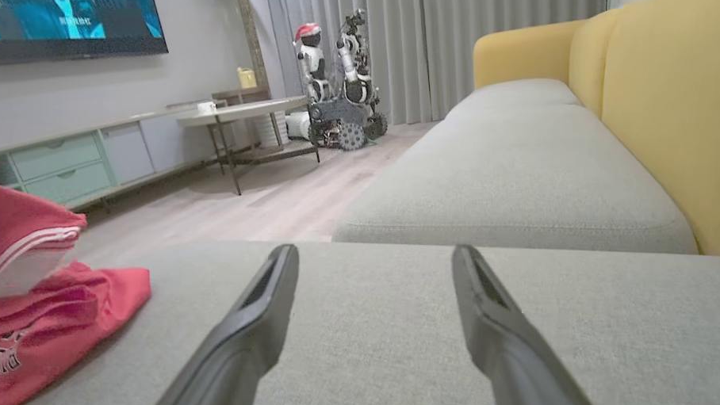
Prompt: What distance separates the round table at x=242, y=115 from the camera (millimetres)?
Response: 2194 mm

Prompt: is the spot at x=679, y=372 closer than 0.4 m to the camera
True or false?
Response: true

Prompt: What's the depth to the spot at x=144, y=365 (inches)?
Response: 12.8 in

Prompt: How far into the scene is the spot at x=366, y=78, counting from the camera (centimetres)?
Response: 303.4 cm

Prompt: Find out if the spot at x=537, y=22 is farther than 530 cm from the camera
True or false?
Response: false

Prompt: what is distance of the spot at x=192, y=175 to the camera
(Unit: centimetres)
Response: 295.2 cm

